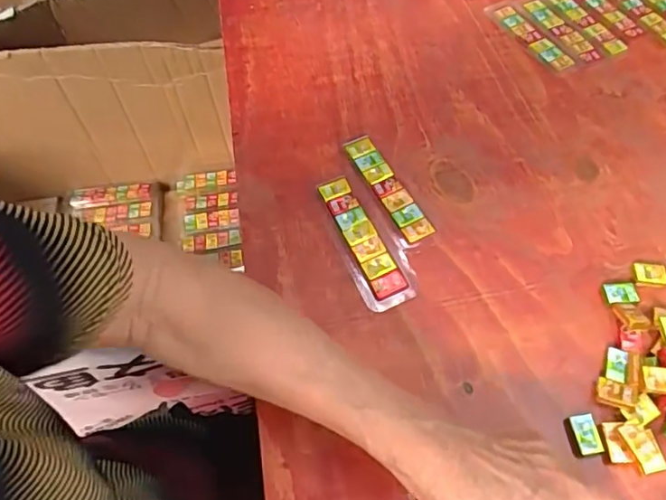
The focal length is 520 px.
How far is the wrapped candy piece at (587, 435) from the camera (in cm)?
35.4
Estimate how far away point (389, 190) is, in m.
0.461
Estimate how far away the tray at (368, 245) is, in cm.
43.6
